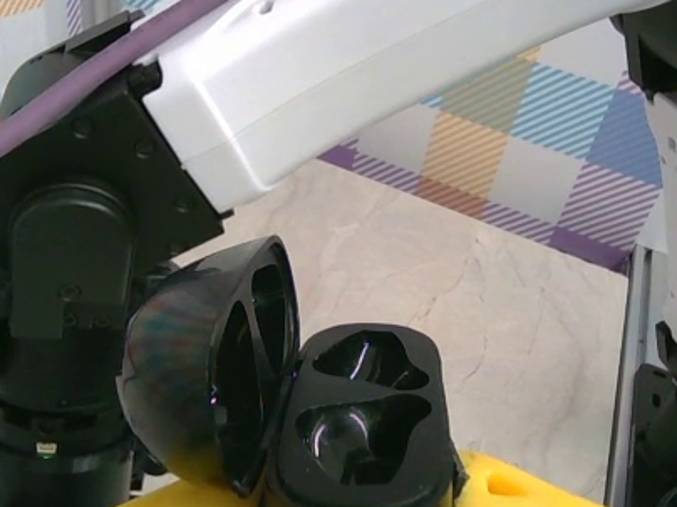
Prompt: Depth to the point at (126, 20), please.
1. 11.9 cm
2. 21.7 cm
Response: 2.

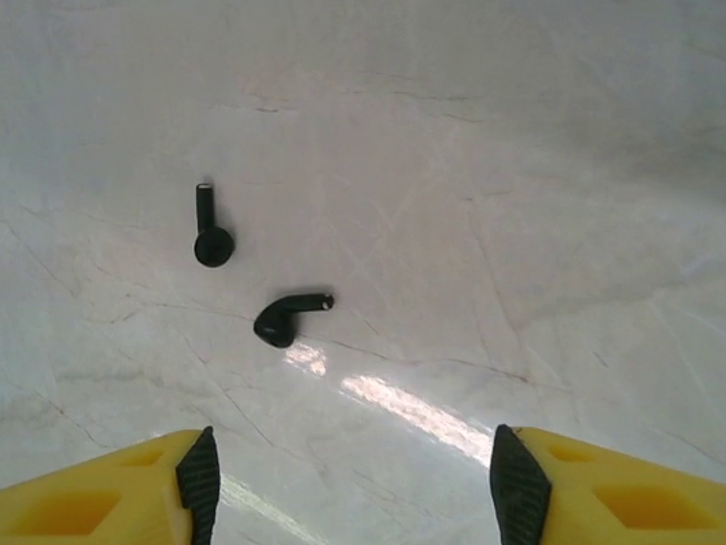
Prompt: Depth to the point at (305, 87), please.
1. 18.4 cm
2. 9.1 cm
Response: 1.

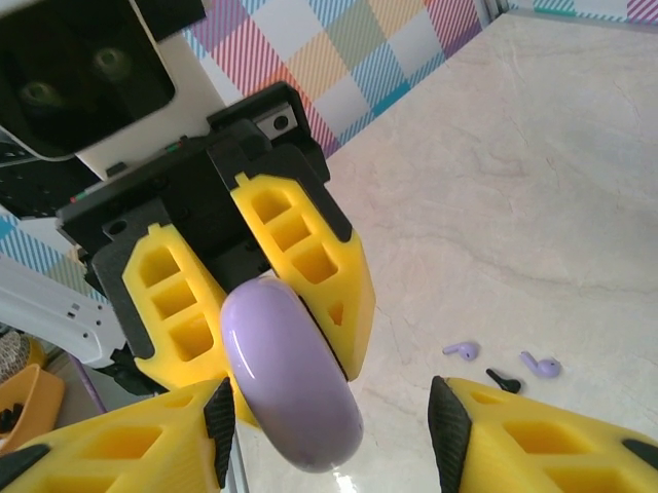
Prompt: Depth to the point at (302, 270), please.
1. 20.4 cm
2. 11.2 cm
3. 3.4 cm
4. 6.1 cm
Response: 2.

